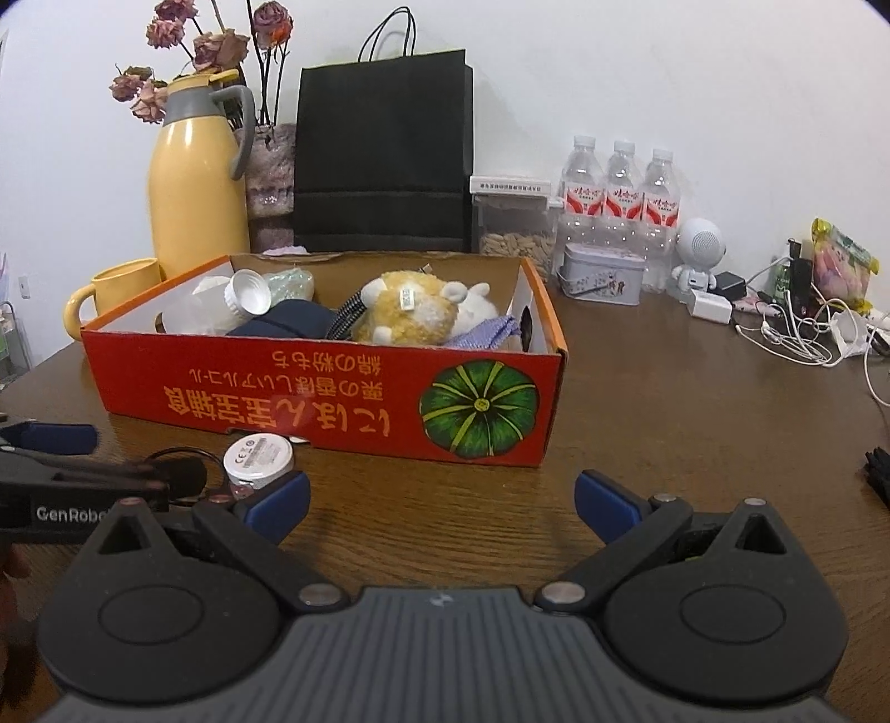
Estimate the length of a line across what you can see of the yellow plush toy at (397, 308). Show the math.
True span: about 5.9 cm
Endpoints: (362, 302), (455, 318)
Span in pixels = sqrt((455 - 362)^2 + (318 - 302)^2) = 94 px
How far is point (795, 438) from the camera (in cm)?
24.0
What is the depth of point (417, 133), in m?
0.480
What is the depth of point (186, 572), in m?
0.053
